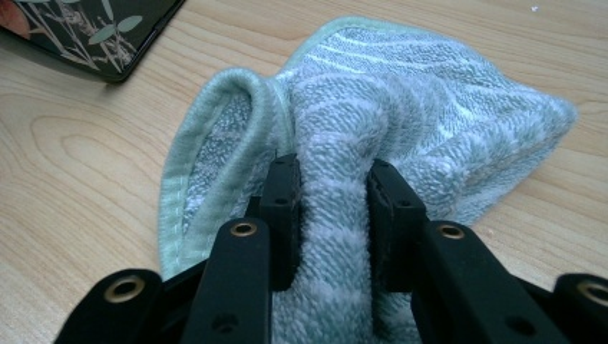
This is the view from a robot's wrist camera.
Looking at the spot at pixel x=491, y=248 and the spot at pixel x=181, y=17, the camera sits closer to the spot at pixel x=491, y=248.
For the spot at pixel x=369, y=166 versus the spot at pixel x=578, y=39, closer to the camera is the spot at pixel x=369, y=166.
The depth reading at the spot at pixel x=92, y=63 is 15 cm.
